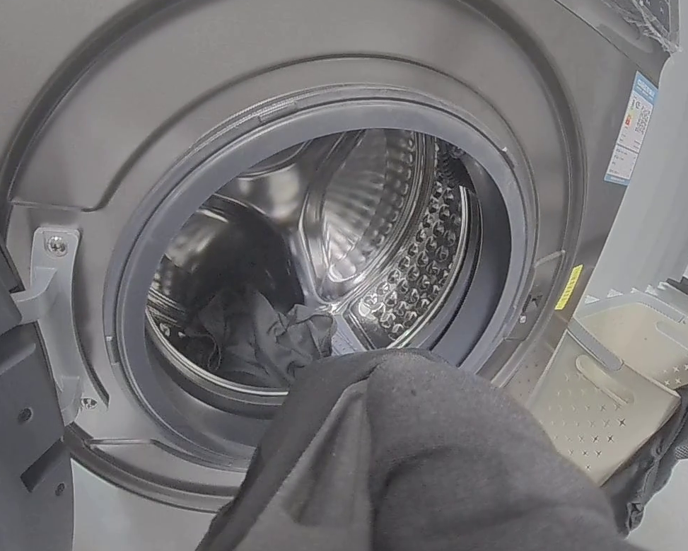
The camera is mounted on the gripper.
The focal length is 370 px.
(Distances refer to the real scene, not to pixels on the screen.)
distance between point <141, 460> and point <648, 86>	558 mm
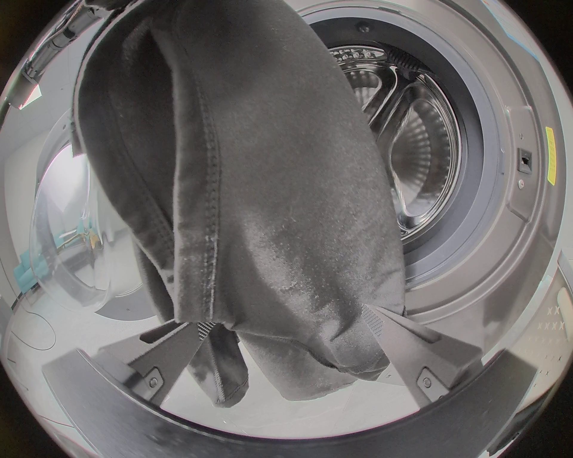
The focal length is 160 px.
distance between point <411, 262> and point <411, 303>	54 mm
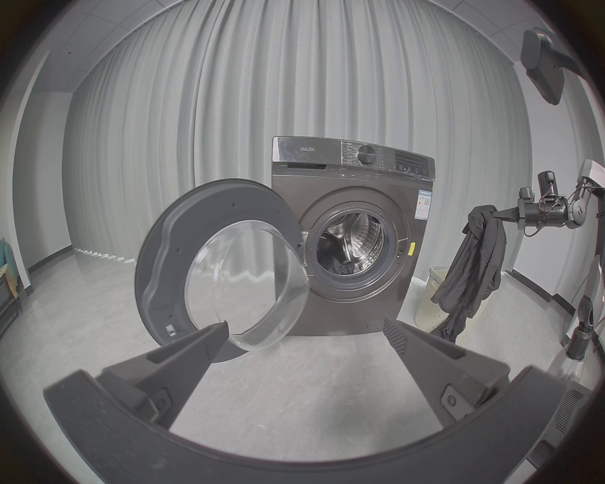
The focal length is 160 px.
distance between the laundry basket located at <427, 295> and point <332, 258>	554 mm
